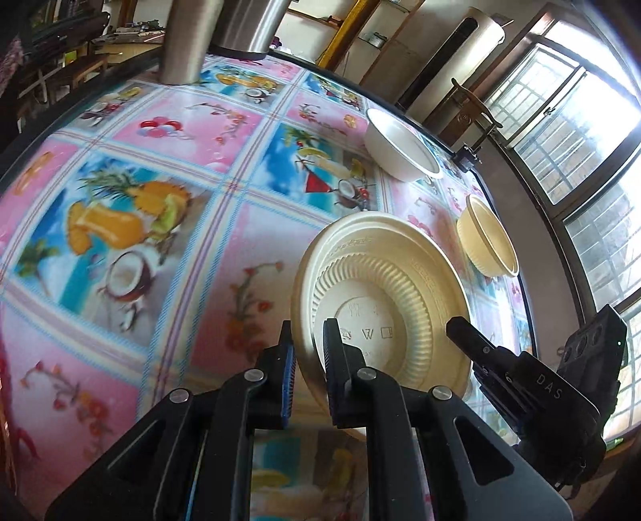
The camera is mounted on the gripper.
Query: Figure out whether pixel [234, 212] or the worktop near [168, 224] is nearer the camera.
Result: worktop near [168, 224]
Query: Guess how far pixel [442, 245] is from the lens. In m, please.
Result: 0.271
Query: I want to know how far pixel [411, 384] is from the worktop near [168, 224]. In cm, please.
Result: 20.4
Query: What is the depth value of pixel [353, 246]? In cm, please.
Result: 16.0
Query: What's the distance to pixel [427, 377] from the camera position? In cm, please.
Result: 15.2
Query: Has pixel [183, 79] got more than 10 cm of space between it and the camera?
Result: Yes.
